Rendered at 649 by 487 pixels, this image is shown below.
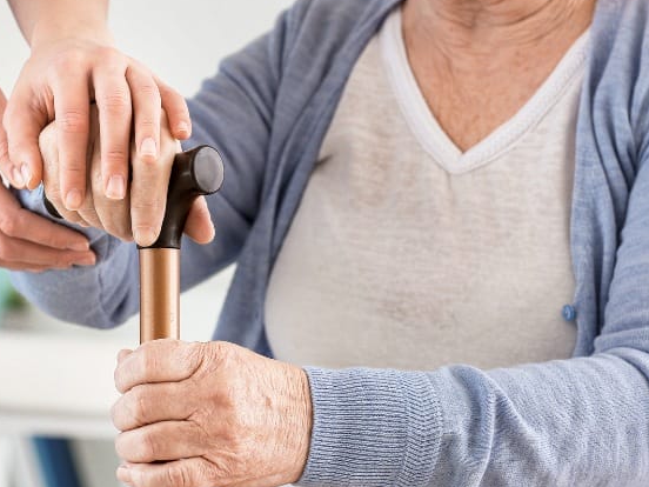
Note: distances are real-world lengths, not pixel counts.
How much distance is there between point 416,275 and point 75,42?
1.35ft

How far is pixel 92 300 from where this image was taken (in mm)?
1175

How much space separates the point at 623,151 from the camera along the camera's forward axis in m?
1.11

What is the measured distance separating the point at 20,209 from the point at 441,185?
437 millimetres

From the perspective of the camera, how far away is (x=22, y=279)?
117 cm

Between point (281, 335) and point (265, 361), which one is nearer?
point (265, 361)

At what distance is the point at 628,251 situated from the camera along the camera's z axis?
1037mm

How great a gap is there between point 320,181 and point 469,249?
196 mm

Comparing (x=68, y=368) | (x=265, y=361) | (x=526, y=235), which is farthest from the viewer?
(x=68, y=368)

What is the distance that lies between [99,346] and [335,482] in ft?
5.51

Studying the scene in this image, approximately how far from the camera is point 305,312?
120 cm

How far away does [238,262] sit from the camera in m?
1.27

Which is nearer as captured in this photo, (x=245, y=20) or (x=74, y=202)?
(x=74, y=202)

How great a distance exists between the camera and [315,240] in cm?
122

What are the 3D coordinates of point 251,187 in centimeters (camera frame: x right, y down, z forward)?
(-8, -6, 129)

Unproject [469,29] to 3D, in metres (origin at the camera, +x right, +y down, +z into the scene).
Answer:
(0.15, -0.22, 1.23)

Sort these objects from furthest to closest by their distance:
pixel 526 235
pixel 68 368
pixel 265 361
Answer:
1. pixel 68 368
2. pixel 526 235
3. pixel 265 361

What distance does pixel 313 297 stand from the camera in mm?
1202

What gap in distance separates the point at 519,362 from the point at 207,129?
0.41 meters

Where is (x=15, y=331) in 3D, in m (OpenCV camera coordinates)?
(-0.79, 0.22, 2.95)

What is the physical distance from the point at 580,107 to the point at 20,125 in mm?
546

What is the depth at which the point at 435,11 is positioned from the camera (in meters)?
1.24

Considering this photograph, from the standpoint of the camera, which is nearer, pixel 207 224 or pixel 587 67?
pixel 207 224
